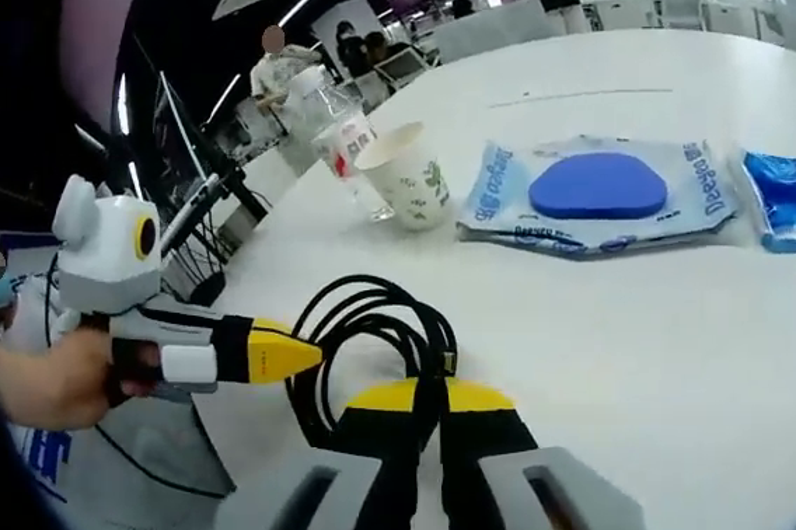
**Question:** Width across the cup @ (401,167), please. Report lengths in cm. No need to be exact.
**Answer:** It's about 5 centimeters across.

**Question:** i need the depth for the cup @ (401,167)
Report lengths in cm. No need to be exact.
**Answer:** Somewhere near 22 centimeters.

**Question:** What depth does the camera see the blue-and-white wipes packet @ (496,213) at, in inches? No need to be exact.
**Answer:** 9 inches, roughly.

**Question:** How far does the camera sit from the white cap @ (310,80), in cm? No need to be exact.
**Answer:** Maybe 23 centimeters.

